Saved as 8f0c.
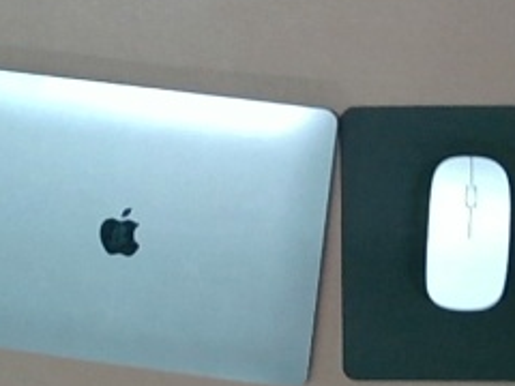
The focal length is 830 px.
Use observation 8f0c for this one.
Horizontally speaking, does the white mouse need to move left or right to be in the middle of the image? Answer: left
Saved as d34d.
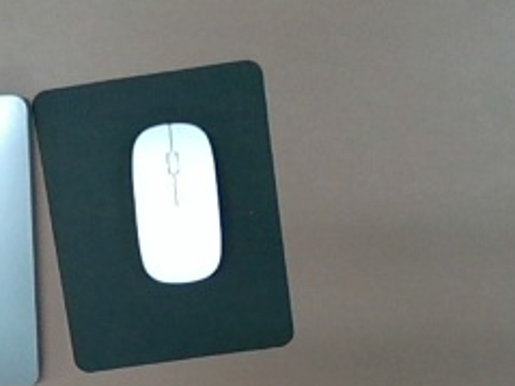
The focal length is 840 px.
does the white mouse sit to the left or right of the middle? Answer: left
